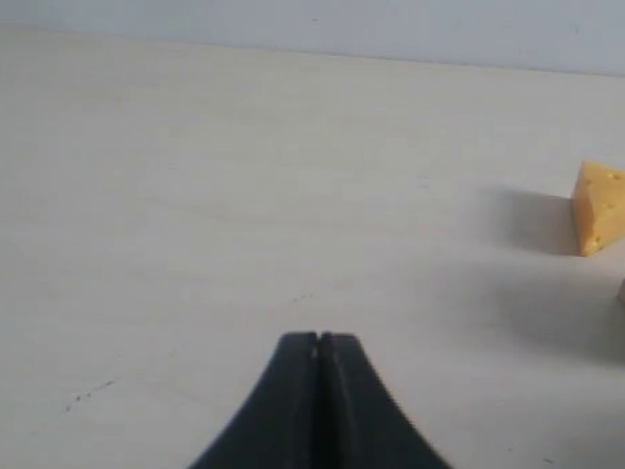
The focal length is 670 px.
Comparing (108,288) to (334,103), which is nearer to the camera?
(108,288)

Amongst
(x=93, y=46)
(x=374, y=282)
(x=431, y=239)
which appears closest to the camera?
(x=374, y=282)

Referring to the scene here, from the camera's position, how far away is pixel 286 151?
0.507 metres

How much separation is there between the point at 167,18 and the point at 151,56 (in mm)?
47

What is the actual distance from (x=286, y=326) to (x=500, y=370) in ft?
0.372

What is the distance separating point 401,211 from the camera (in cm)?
45.3

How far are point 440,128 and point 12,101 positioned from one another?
0.349 m

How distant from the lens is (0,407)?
0.312 meters

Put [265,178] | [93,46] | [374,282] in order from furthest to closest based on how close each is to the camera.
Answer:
[93,46], [265,178], [374,282]

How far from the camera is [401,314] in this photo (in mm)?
374

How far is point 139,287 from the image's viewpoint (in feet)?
1.244

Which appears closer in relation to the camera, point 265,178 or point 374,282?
point 374,282

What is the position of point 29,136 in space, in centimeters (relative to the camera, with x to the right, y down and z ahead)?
(-21.1, -7.3, 50.1)

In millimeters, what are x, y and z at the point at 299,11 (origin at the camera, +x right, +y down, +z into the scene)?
(-12, -216, 641)

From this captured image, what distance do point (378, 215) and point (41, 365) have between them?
0.224 metres

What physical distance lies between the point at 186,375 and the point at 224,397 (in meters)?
0.023

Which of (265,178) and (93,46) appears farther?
(93,46)

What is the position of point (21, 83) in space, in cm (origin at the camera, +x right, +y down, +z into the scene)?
(-24.7, -12.8, 56.9)

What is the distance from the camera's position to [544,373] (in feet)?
1.137

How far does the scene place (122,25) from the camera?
0.655 metres

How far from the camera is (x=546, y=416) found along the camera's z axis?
32.5 centimetres

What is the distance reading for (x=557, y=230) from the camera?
44.7 centimetres

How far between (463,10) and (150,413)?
1.608ft
